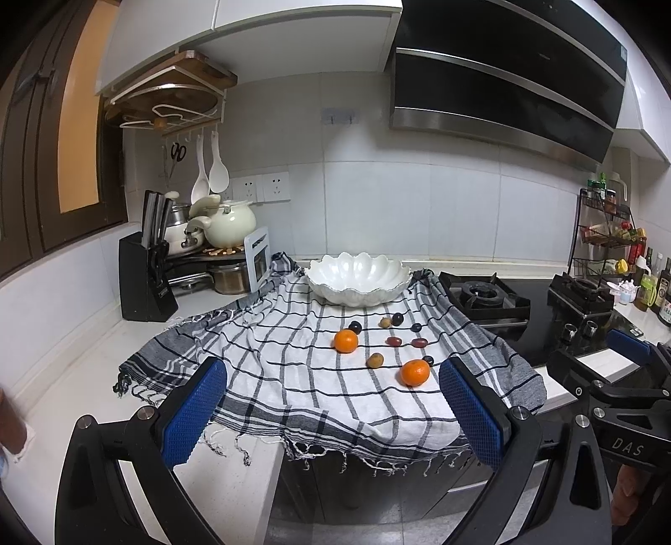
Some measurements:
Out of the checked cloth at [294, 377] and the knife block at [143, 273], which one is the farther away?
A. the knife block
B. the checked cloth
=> A. the knife block
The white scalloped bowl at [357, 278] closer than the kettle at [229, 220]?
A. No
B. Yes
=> A. No
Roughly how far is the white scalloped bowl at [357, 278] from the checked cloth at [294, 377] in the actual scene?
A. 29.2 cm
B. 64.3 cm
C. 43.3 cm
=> C. 43.3 cm
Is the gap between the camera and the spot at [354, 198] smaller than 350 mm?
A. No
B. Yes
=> A. No
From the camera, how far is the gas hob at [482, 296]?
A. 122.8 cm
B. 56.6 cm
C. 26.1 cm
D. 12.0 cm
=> B. 56.6 cm
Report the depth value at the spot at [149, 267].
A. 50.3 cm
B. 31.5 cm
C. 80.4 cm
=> A. 50.3 cm
